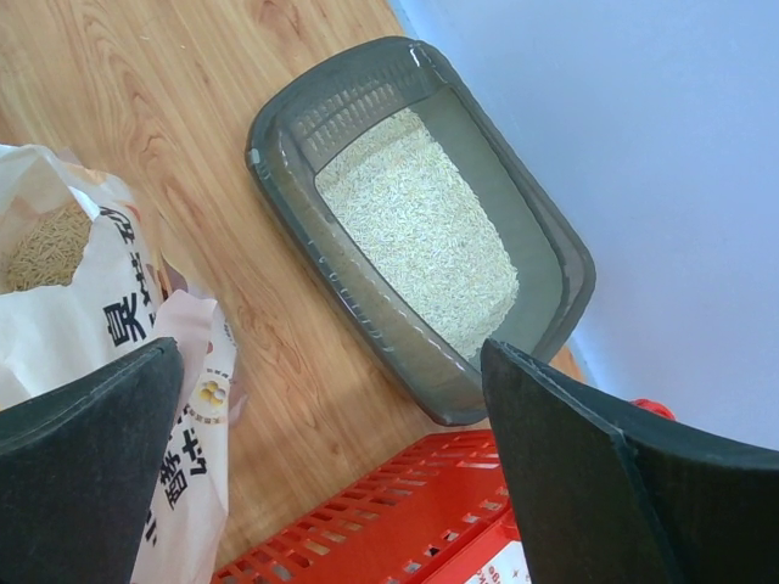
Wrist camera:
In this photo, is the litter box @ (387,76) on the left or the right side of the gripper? Right.
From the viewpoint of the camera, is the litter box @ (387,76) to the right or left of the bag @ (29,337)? Right.
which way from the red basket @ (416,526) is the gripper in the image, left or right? Left.
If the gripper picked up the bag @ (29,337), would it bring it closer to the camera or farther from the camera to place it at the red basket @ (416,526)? Farther.
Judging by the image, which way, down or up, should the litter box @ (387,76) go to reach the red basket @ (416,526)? Down.
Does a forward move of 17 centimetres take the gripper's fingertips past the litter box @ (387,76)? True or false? False.
